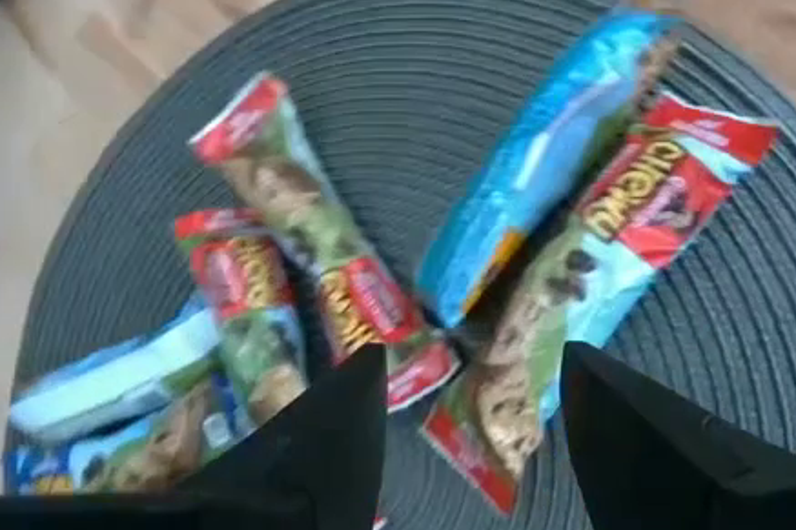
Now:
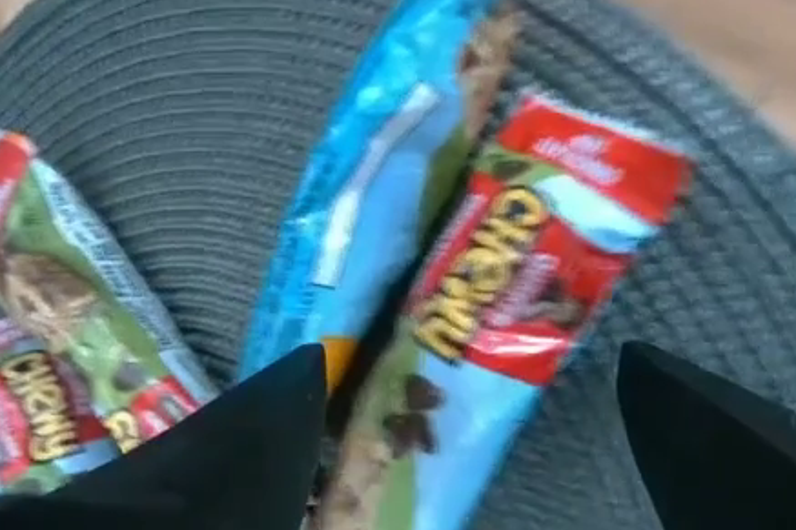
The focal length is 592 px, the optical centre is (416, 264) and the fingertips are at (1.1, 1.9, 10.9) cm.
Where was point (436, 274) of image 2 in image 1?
[603, 185]
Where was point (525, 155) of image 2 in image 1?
[663, 128]
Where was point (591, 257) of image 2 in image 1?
[708, 183]
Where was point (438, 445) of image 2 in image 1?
[587, 296]
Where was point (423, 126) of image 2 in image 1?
[601, 99]
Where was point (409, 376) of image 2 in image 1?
[571, 251]
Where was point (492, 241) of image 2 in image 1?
[645, 167]
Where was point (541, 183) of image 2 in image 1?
[679, 139]
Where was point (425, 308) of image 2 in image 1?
[593, 206]
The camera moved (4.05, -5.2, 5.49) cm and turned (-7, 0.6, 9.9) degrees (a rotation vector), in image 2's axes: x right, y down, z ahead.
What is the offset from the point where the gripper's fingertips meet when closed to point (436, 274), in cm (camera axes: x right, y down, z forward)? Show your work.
Match in image 1: (603, 185)
Lens distortion: small
With the camera's turn undone = (603, 185) rotated by (7, -0.6, -9.9) degrees = (578, 79)
Disparity in y = 79 - 274 = -195 px
Pixels from centre = 79 - 264 = -185 px
Depth = (focal length * move down - pixels from centre * move ahead) / disparity = (592 * (-5.2) - (-185) * 5.49) / (-195) = (-3078.4 - (-1015.65)) / (-195) = -2062.75 / (-195) = 10.6 cm
Right of the camera = (x - centre x) * depth / focal length = (436 - 416) * 10.6 / 592 = 0.4 cm
Down from the camera = (y - centre y) * depth / focal length = (274 - 264) * 10.6 / 592 = 0.2 cm
From the fingertips = (right, down, depth) - fingertips = (0.4, 0.2, 10.6) - (1.1, 1.9, 10.9) = (-0.7, -1.7, -0.3) cm
Between the fingers? maybe
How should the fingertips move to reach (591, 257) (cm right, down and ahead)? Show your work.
Match in image 1: (708, 183)
Lens distortion: small
With the camera's turn undone = (708, 183) rotated by (7, -0.6, -9.9) degrees = (684, 58)
Disparity in y = 58 - 257 = -199 px
Pixels from centre = 58 - 264 = -206 px
Depth = (focal length * move down - pixels from centre * move ahead) / disparity = (592 * (-5.2) - (-206) * 5.49) / (-199) = (-3078.4 - (-1130.94)) / (-199) = -1947.46 / (-199) = 9.8 cm
Right of the camera = (x - centre x) * depth / focal length = (591 - 416) * 9.8 / 592 = 2.9 cm
Down from the camera = (y - centre y) * depth / focal length = (257 - 264) * 9.8 / 592 = -0.1 cm
From the fingertips = (right, down, depth) - fingertips = (2.9, -0.1, 9.8) - (1.1, 1.9, 10.9) = (1.8, -2.0, -1.1) cm
Between the fingers? no
